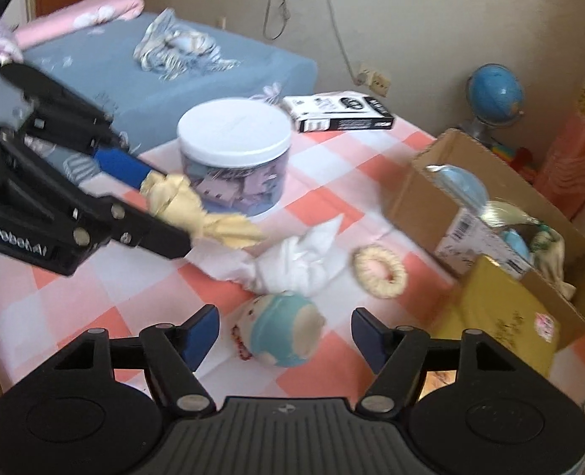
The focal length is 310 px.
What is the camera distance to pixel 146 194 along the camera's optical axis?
162mm

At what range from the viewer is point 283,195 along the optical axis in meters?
0.301

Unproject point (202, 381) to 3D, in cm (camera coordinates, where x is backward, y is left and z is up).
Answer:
(-17.7, 5.6, -9.1)

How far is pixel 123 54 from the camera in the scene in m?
0.744

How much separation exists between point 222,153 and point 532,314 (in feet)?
0.840

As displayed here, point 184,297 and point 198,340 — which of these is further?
point 184,297

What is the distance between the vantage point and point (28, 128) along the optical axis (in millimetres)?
111

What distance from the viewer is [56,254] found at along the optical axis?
8.5 cm

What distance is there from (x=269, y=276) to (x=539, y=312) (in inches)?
7.90

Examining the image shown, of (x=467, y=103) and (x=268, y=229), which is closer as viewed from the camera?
(x=268, y=229)

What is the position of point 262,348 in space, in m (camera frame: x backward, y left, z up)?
(-0.152, 0.015, -0.057)

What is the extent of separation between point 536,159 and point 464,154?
95.7cm

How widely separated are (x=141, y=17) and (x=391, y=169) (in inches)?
60.41

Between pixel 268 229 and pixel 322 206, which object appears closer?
pixel 268 229

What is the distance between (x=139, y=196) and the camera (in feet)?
0.905

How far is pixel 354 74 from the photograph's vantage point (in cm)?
129.5

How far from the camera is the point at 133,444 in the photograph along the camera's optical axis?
1.56 inches

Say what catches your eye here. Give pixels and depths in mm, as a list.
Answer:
- blue bed (164, 98): 601 mm
- cloth (204, 213): 158 mm
